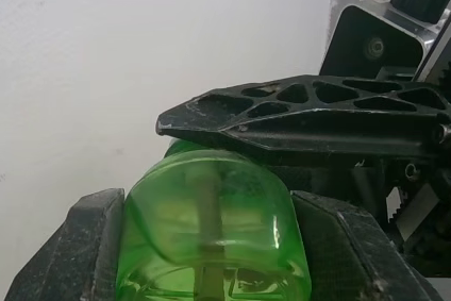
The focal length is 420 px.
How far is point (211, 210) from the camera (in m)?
0.093
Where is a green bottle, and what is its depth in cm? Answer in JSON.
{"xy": [214, 267], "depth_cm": 8.7}
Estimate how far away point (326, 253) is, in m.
0.084
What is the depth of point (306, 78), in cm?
11.6
